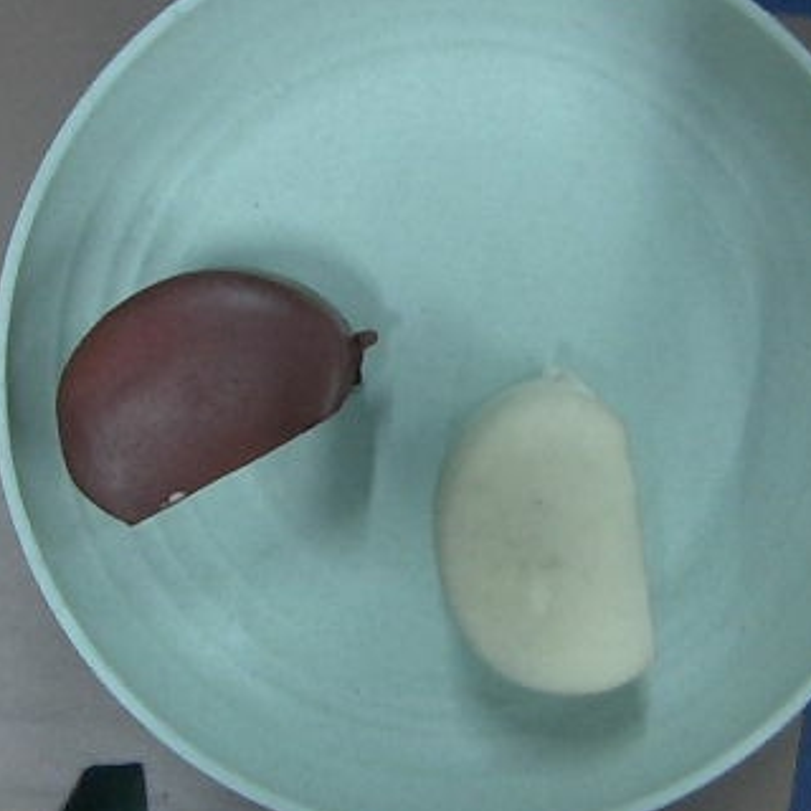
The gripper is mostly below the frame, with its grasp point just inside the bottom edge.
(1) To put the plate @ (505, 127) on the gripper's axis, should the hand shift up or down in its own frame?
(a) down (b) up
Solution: b
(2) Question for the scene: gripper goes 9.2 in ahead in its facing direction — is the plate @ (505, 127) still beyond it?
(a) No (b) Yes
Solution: a
